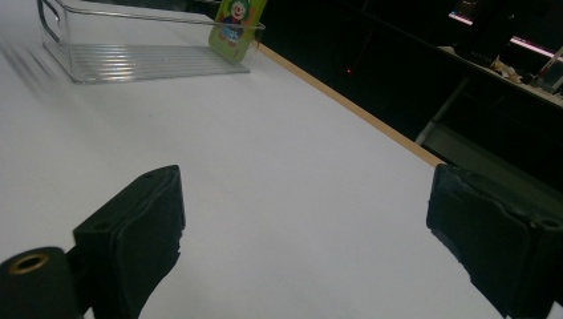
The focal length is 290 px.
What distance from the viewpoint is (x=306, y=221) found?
25.1 cm

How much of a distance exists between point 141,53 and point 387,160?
1.177 feet

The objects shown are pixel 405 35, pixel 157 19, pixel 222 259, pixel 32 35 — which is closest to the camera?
pixel 222 259

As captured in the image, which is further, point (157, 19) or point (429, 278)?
point (157, 19)

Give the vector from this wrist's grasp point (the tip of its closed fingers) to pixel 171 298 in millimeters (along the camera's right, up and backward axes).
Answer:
(-72, -74, -54)

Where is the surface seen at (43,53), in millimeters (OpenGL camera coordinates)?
(-259, 115, -312)

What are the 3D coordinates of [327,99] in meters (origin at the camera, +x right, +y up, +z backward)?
(0.079, 0.102, -0.492)

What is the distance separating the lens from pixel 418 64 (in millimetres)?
1642

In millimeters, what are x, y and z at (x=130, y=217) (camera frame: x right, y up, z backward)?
(-34, -13, -66)

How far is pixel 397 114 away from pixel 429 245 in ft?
5.373

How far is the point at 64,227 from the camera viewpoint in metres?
0.176

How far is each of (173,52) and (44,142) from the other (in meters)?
0.243

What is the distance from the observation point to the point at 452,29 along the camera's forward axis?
140.2 cm

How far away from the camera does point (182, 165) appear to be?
25.2 centimetres

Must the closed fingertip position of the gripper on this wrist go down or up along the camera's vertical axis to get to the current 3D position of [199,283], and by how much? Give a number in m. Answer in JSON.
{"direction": "down", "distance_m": 0.071}

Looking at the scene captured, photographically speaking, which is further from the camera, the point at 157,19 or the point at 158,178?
the point at 157,19

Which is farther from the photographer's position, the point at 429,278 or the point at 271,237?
the point at 429,278

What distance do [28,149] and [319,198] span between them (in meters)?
0.238

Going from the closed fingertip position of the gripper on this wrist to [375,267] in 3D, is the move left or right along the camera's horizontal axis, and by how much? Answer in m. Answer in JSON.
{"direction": "right", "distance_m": 0.069}

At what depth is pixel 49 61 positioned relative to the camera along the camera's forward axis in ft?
1.000

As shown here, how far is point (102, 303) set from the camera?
63mm

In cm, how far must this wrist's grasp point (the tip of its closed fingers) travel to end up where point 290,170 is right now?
18.8

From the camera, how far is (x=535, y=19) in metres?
1.249

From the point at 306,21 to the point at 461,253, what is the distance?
5.551 ft

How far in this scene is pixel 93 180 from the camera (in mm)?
210

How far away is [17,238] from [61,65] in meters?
0.217

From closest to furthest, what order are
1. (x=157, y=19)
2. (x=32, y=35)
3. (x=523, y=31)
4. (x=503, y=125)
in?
(x=157, y=19)
(x=32, y=35)
(x=523, y=31)
(x=503, y=125)
